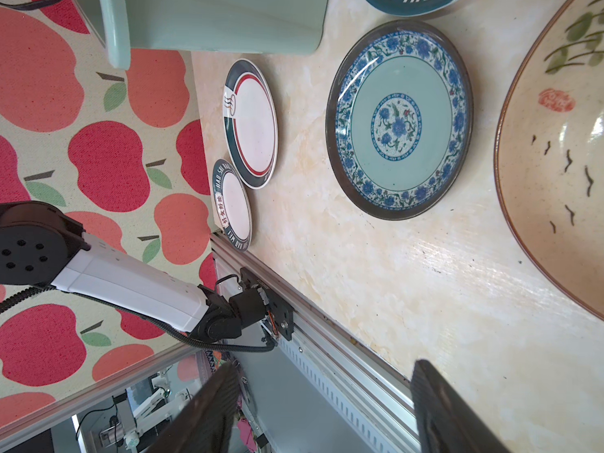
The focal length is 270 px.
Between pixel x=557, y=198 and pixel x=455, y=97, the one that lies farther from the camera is pixel x=455, y=97.
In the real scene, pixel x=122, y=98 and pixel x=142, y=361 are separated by 0.626 meters, point to point.
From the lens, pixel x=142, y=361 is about 0.782 meters away.
